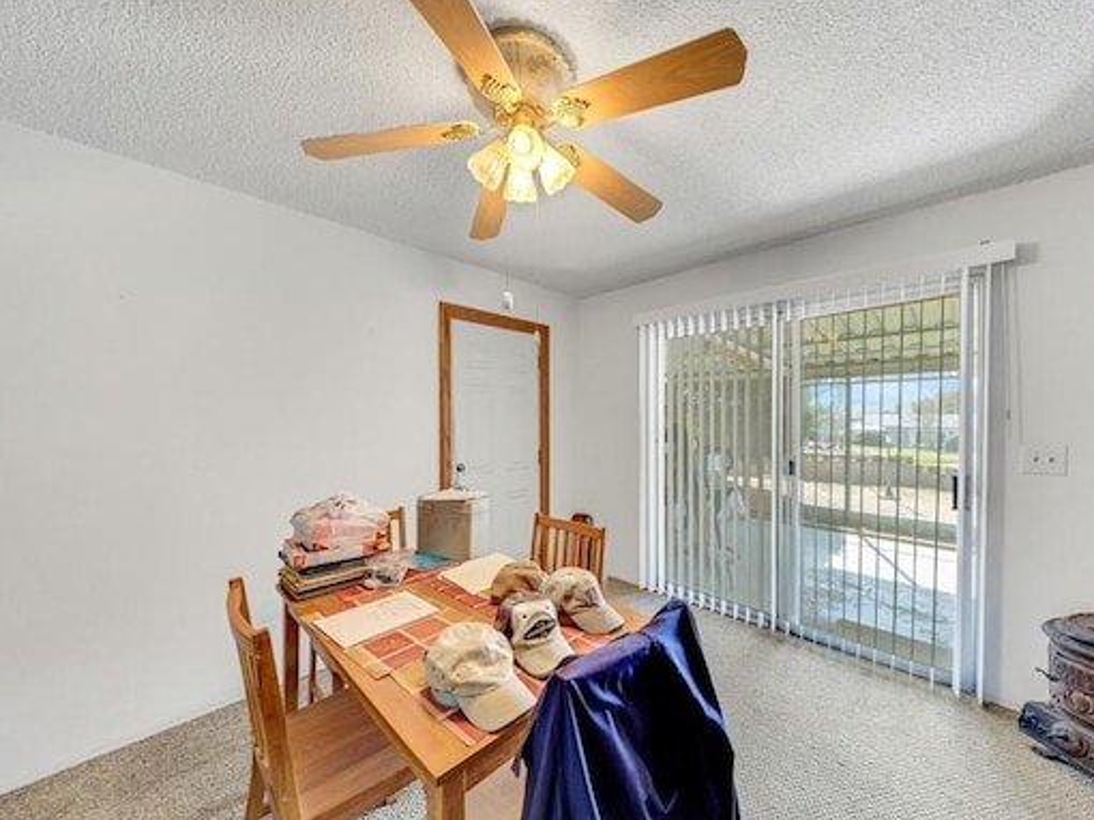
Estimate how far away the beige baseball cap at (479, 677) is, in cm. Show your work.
Edges: (448, 626), (501, 730)
True span: about 23.2 cm
Span in the image = sqrt((501 - 448)^2 + (730 - 626)^2) = 117 px
Focal length: about 450 px
Distance = focal length * true span / span in the image = 450 * 23.2 / 117 = 89.2 cm
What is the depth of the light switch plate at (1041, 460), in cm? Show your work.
Edges: (1020, 460), (1068, 460)
True span: about 20.8 cm
Span in the image = 1068 - 1020 = 48 px
Distance = focal length * true span / span in the image = 450 * 20.8 / 48 = 195.0 cm
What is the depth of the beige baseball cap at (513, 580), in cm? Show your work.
Edges: (488, 589), (544, 571)
True span: about 17.7 cm
Span in the image = sqrt((544 - 488)^2 + (589 - 571)^2) = 59 px
Distance = focal length * true span / span in the image = 450 * 17.7 / 59 = 135.0 cm
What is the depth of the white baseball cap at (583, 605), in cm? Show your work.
Edges: (557, 569), (609, 634)
True span: about 22.8 cm
Span in the image = sqrt((609 - 557)^2 + (634 - 569)^2) = 83 px
Distance = focal length * true span / span in the image = 450 * 22.8 / 83 = 123.6 cm
